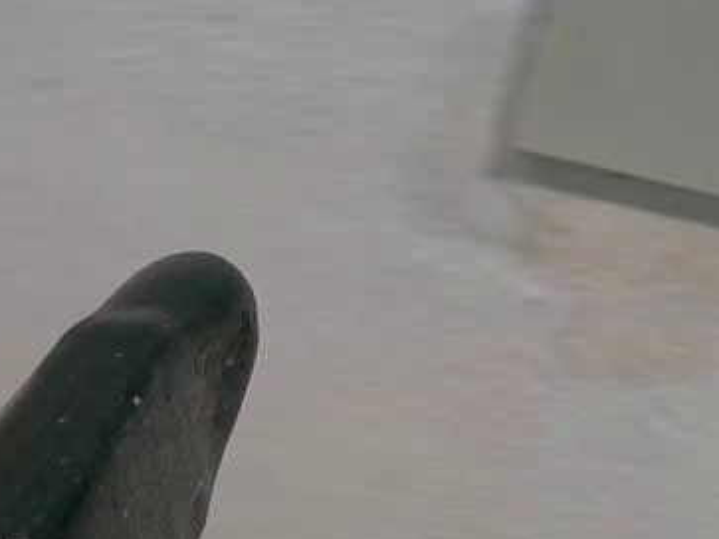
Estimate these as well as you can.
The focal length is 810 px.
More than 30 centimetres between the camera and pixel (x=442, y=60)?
No.
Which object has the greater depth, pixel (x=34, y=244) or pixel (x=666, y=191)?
Pixel (x=34, y=244).
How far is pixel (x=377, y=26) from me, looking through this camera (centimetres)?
About 16.5 centimetres.
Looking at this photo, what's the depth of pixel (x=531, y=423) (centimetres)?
About 20.5 centimetres.
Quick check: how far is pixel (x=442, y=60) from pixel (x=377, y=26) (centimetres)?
About 1.5 centimetres.
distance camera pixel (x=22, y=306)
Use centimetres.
About 22.1 centimetres.
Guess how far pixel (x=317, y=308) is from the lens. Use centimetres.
About 20.2 centimetres.
